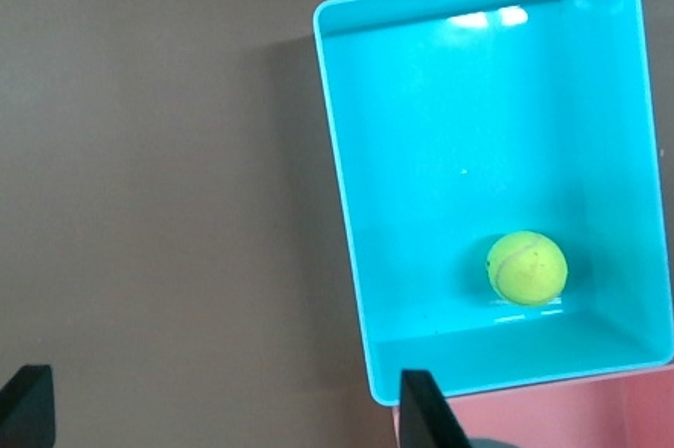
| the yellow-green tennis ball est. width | 6.4 cm |
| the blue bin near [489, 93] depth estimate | 53.8 cm |
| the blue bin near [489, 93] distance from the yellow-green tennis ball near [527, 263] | 15.6 cm |
